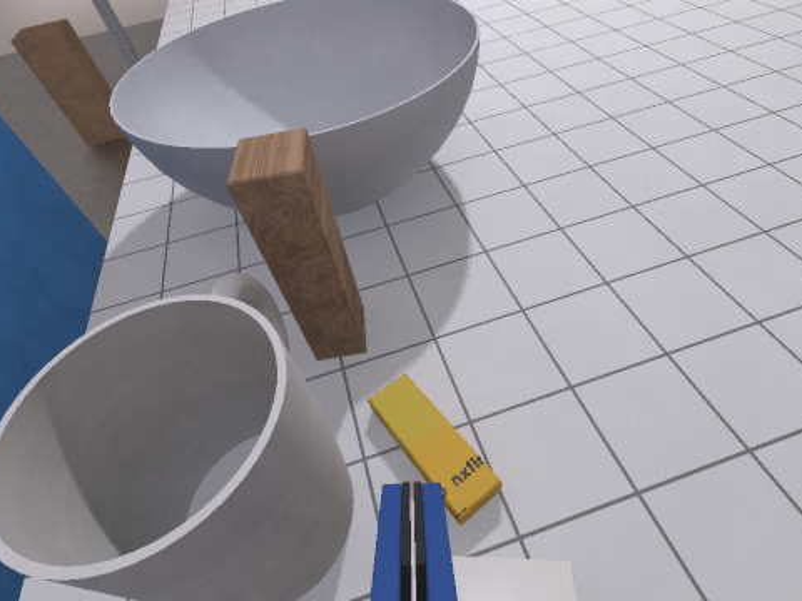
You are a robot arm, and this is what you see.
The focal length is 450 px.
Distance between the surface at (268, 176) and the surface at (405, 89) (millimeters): 232 mm
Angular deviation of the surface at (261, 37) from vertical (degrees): 14 degrees
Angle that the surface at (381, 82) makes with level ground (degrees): 49 degrees
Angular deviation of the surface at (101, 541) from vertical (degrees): 1 degree
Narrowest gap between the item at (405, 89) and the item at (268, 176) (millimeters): 25 mm
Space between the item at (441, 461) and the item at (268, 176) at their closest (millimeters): 28 mm
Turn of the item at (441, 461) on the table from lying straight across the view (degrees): 54 degrees
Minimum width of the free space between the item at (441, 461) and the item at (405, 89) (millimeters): 97 mm
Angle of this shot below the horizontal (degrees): 49 degrees
